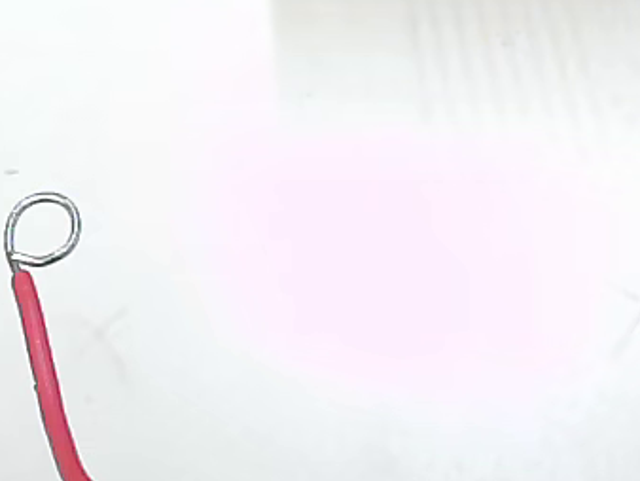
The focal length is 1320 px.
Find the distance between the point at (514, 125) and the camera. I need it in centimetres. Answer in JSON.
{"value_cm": 28.0}

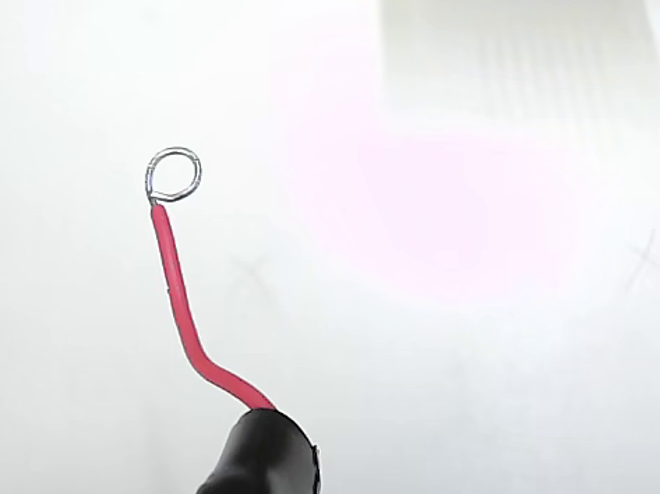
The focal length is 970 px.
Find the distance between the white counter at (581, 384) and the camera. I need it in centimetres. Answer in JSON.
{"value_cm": 24.7}

